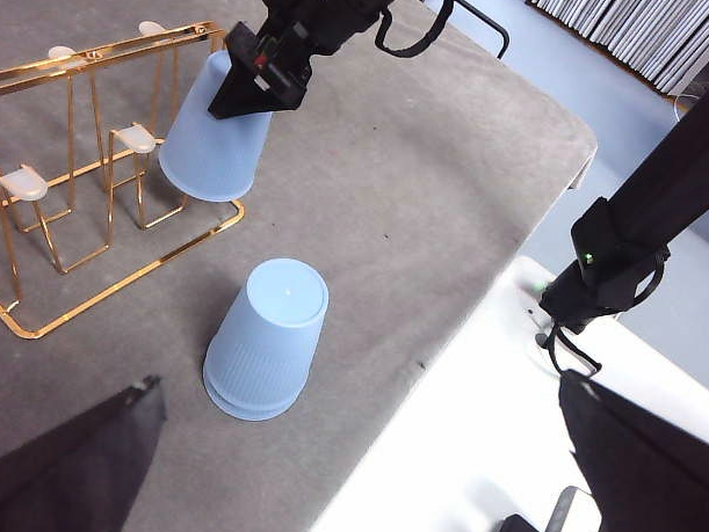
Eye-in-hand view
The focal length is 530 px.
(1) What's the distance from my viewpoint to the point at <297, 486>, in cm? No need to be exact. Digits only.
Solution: 42
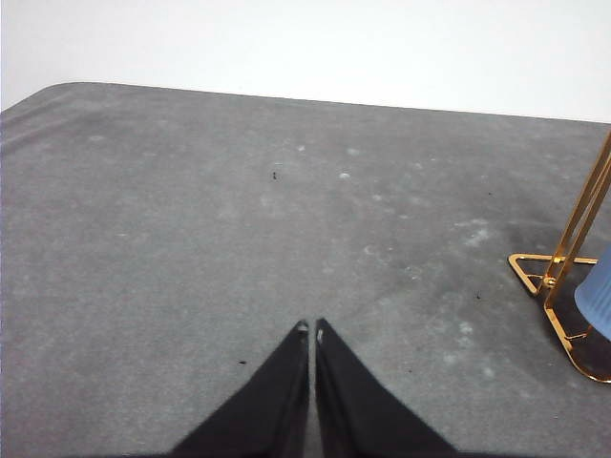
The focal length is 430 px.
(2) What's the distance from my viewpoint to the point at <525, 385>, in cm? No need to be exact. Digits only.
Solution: 28
